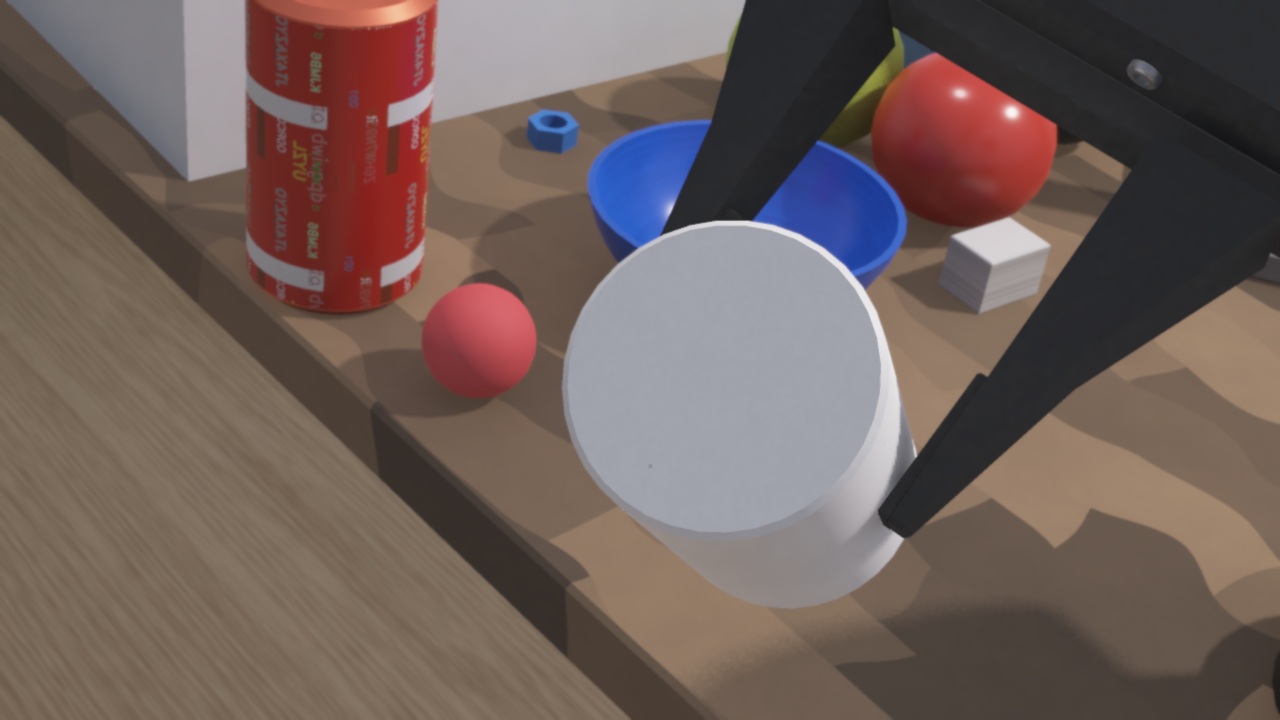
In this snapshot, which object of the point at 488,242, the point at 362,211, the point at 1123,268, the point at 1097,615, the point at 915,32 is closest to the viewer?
the point at 1123,268

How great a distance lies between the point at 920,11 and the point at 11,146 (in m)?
2.116

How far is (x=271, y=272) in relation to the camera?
65.6 centimetres

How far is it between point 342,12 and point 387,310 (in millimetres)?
123

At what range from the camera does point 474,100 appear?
0.801 meters

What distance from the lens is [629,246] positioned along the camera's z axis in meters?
0.653

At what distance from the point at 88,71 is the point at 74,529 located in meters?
0.970

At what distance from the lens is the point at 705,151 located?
0.264m

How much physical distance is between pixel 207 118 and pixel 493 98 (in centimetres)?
14.1

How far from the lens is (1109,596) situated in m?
0.586

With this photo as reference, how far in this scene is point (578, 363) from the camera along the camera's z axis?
0.231 m

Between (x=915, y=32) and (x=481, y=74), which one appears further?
(x=481, y=74)

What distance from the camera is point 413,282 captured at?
676 millimetres

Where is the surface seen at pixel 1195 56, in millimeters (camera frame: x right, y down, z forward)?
(74, -41, 241)

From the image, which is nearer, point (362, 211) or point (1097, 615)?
point (1097, 615)

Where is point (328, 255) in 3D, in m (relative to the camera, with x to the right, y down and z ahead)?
(-0.111, -0.037, 0.644)

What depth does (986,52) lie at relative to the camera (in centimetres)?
26.2
